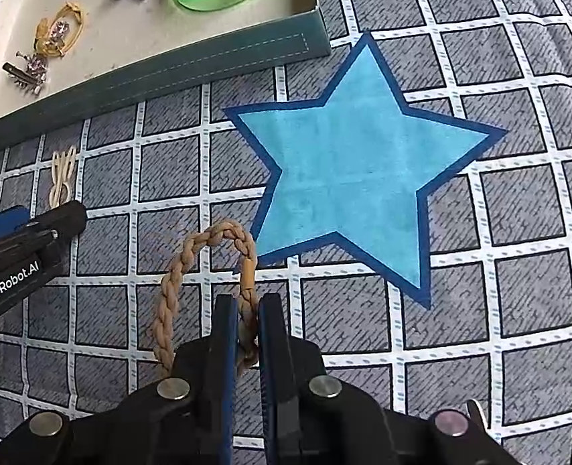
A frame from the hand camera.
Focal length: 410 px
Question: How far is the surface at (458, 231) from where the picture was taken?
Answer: 17.0 centimetres

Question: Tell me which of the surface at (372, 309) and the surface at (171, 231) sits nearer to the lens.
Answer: the surface at (372, 309)

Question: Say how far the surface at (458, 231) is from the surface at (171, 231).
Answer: 13.8 centimetres

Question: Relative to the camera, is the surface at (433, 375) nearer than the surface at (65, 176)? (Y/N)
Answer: Y

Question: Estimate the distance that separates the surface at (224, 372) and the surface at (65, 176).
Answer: 20.7 centimetres

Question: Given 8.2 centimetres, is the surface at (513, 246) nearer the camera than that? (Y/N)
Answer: N

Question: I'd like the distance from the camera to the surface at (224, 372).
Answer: 8.2 centimetres

